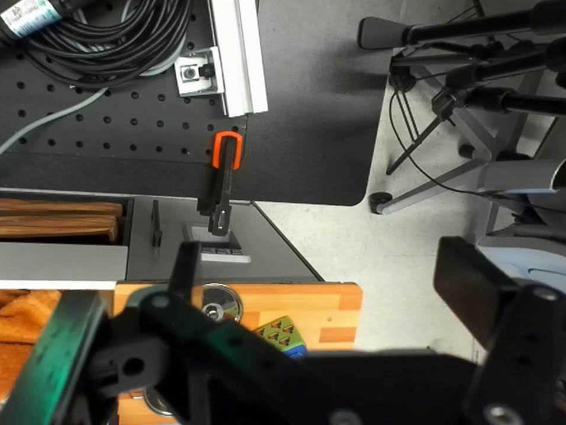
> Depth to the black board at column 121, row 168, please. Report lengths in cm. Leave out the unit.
43.2
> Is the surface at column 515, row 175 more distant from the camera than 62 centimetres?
yep
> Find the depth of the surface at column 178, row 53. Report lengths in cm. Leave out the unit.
39.9
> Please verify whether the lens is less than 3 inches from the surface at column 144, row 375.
nope
